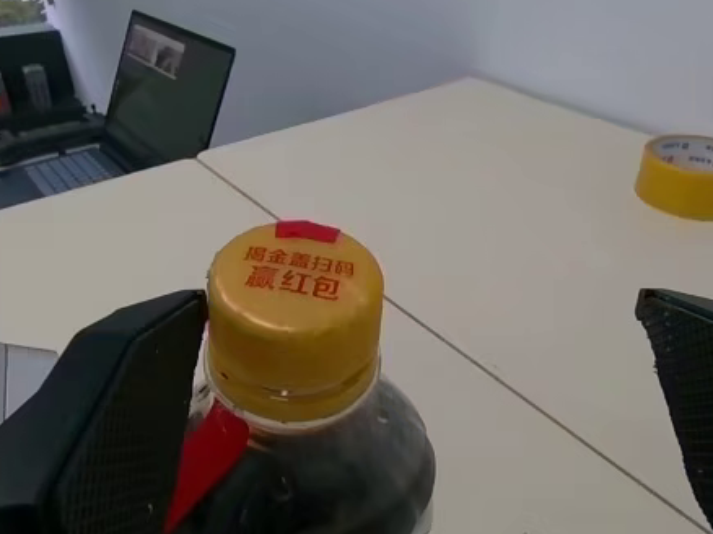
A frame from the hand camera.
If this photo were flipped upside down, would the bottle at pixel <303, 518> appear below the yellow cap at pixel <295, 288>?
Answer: no
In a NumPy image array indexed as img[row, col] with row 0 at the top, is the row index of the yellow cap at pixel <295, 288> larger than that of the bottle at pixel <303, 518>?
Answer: no
